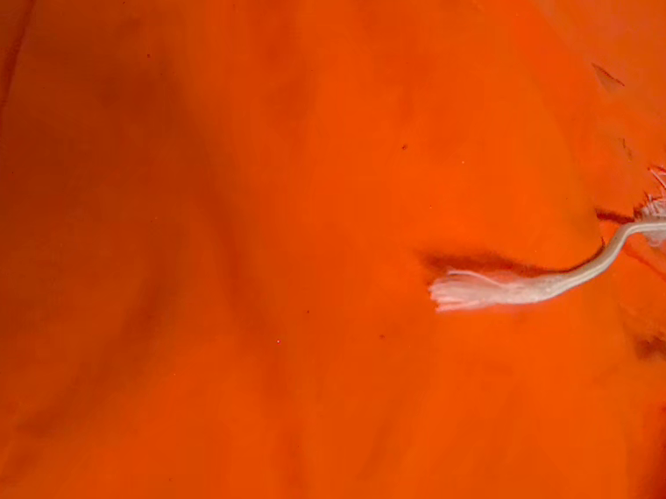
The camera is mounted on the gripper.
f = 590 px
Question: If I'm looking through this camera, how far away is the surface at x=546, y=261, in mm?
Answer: 249 millimeters

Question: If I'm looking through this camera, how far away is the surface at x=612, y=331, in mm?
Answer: 308 millimeters

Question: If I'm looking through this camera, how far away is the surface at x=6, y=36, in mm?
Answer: 129 millimeters

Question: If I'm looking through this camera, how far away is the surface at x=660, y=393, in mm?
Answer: 357 millimeters

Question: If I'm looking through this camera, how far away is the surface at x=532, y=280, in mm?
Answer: 244 millimeters

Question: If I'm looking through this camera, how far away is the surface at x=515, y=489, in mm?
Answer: 274 millimeters

